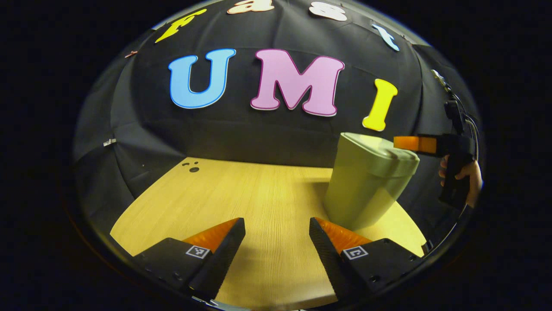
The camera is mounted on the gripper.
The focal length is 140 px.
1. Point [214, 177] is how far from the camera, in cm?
approximately 58.3cm
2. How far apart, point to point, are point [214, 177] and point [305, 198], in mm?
approximately 410mm
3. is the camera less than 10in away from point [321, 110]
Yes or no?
no
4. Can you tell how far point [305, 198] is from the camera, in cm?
approximately 50.7cm
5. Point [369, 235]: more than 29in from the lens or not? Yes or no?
no
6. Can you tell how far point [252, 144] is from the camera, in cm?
approximately 63.4cm
